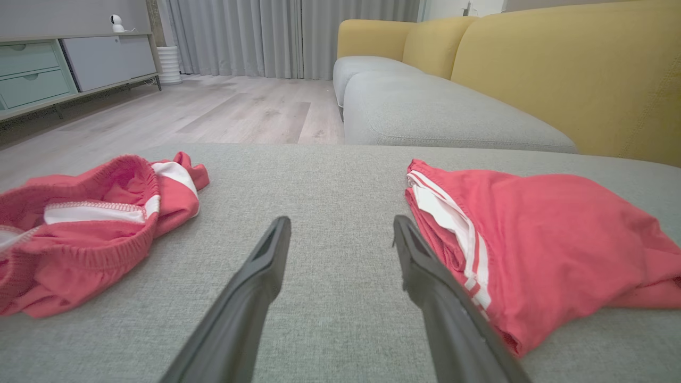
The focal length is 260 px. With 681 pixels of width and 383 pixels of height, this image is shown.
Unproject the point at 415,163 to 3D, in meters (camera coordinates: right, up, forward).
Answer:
(0.085, 0.046, 0.299)

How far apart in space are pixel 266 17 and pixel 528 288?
3813 mm

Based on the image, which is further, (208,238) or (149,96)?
(149,96)

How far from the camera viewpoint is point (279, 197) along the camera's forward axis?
0.875ft

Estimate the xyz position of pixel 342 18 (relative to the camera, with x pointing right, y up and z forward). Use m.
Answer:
(0.024, 2.226, 3.074)

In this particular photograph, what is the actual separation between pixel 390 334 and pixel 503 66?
4.116ft

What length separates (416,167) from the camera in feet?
0.944

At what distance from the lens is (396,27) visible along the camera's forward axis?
2424 millimetres

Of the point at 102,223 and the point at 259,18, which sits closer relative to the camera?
the point at 102,223

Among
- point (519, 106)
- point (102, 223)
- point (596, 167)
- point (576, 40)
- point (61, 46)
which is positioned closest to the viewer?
point (102, 223)

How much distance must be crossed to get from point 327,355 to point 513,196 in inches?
8.28

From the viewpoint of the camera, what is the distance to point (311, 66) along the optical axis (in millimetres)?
3341

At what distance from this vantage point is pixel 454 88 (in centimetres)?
103.7

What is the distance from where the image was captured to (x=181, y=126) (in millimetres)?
1580

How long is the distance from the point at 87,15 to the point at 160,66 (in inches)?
23.89

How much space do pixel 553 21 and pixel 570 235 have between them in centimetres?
102.2

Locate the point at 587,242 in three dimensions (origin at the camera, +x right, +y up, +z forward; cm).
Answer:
(17.7, -2.8, 18.1)

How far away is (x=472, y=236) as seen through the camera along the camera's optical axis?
0.624ft

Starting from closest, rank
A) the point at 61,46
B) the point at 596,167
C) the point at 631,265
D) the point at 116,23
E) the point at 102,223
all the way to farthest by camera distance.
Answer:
1. the point at 631,265
2. the point at 102,223
3. the point at 596,167
4. the point at 61,46
5. the point at 116,23

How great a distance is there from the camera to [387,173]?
0.319m

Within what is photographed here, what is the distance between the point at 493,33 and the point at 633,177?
41.80 inches

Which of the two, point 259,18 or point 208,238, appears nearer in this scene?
point 208,238

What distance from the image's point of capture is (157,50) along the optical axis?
7.937 ft
